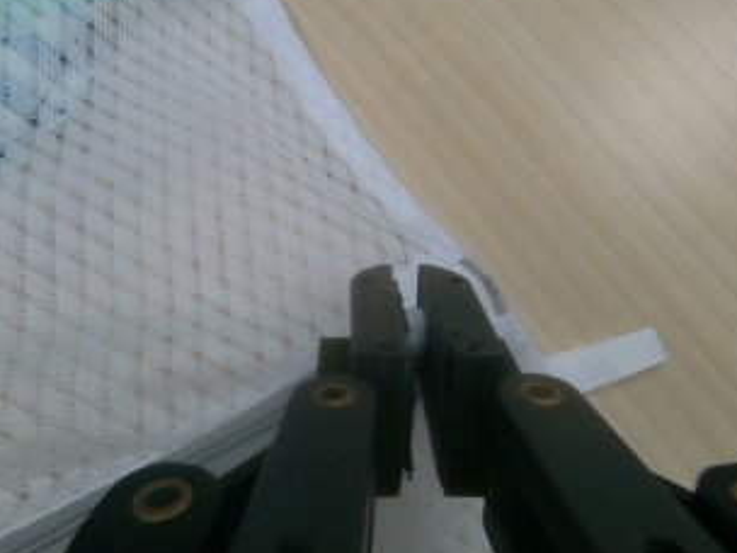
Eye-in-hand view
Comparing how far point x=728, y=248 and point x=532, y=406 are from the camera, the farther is point x=728, y=248.
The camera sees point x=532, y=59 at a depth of 0.175 m.
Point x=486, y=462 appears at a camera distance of 0.075 m.
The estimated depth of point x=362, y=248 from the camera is 0.145 m.
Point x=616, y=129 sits 0.172 m from the camera.
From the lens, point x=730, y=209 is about 0.169 m away.
